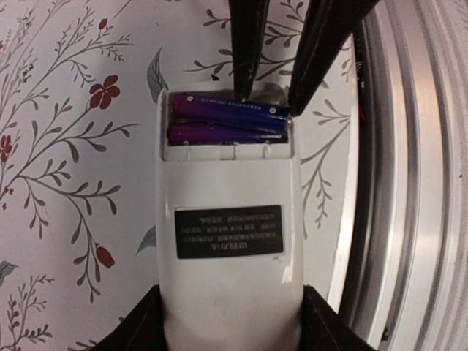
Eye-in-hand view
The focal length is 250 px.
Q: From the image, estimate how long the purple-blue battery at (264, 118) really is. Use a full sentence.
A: The estimated length of the purple-blue battery at (264, 118) is 44 millimetres.
